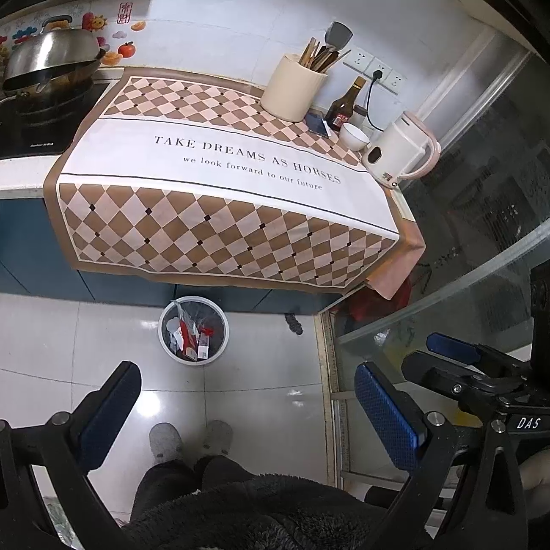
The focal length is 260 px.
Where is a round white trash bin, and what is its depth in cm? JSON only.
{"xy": [166, 343], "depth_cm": 87.0}
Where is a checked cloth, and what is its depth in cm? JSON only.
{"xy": [227, 203], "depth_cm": 50.3}
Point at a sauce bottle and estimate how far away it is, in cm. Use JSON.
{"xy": [346, 105], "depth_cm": 71.9}
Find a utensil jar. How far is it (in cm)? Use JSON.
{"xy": [292, 93], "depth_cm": 62.8}
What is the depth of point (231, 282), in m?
0.775
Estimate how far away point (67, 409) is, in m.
0.827
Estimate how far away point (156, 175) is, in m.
0.462
